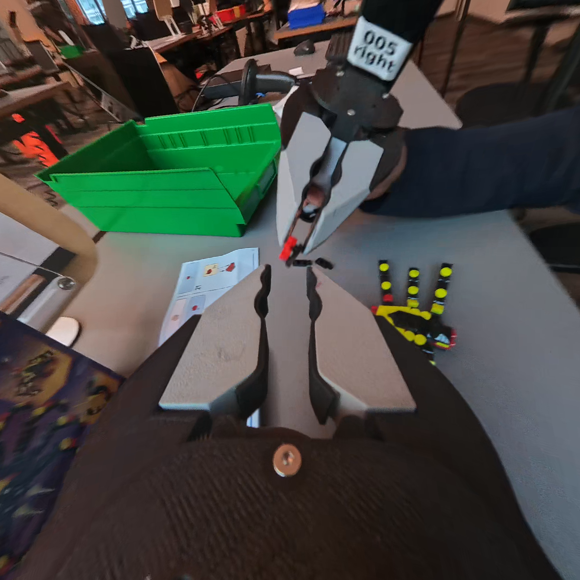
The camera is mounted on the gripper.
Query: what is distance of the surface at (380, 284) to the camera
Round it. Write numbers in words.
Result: twenty-five centimetres
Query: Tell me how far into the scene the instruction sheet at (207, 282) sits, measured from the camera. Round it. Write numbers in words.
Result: twenty-nine centimetres
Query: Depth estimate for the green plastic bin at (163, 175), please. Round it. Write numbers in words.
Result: twenty-eight centimetres
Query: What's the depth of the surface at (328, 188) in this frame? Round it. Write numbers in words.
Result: twenty-two centimetres
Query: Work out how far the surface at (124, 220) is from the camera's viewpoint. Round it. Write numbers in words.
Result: thirty-seven centimetres
